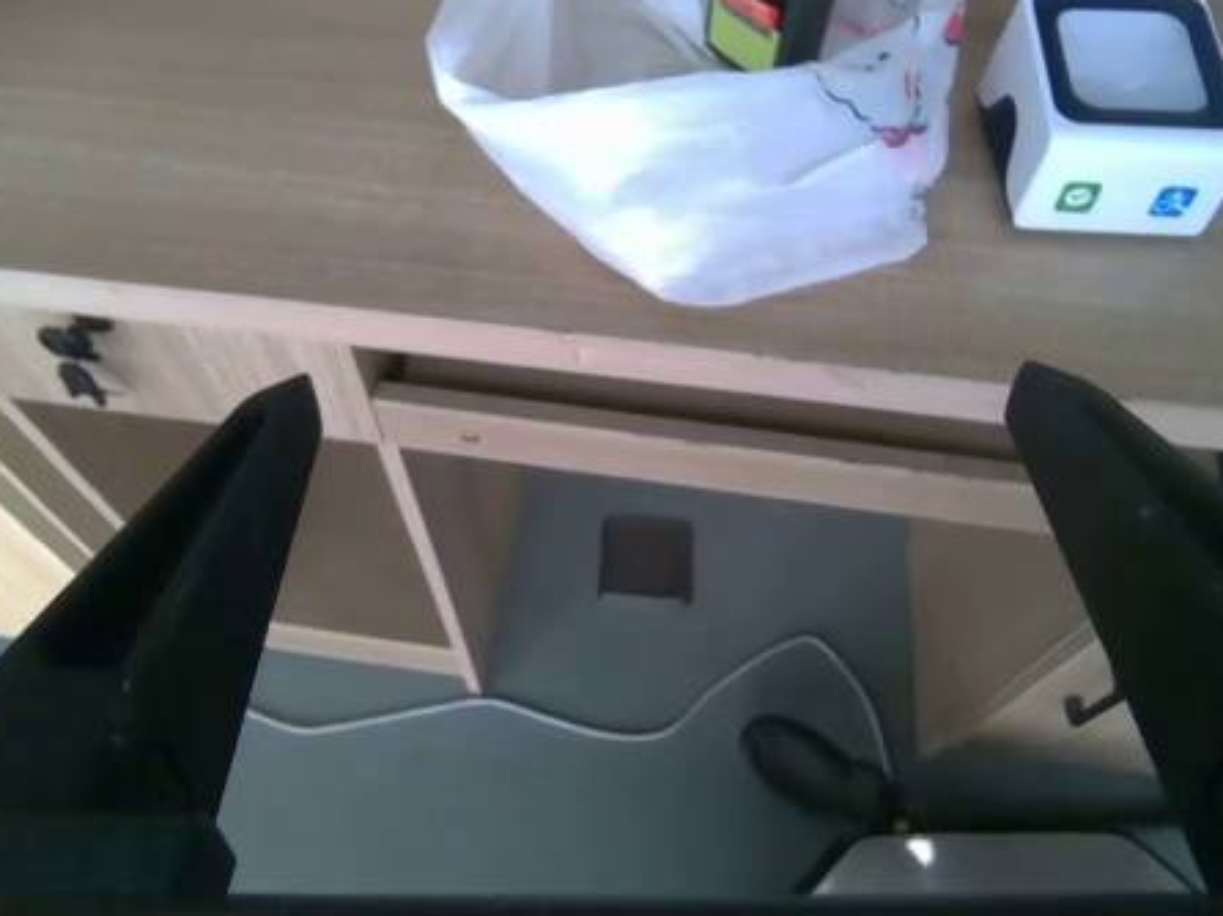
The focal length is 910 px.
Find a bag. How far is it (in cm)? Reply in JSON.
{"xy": [714, 163], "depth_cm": 37.6}
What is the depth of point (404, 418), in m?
0.53
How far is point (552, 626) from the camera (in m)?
1.08
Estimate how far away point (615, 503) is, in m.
1.17
